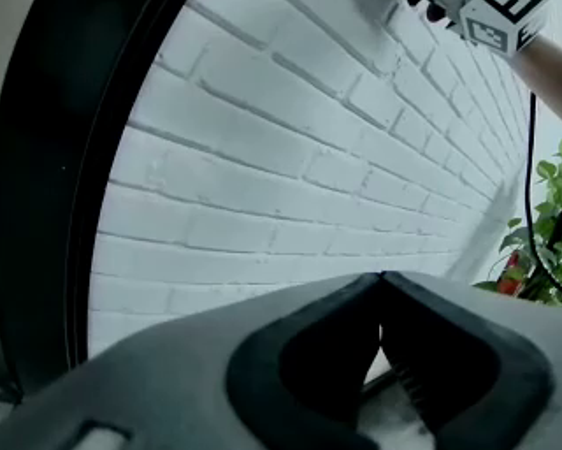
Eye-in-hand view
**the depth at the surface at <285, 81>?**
29.1 cm or so.

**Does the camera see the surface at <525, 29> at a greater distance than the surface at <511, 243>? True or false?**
false

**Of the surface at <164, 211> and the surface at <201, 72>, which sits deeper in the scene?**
The more distant is the surface at <164, 211>.

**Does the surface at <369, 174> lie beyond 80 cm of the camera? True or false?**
false

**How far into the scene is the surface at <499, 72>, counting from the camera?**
The depth is 47.0 cm.

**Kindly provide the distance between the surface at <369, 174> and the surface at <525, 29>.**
roughly 33.4 cm

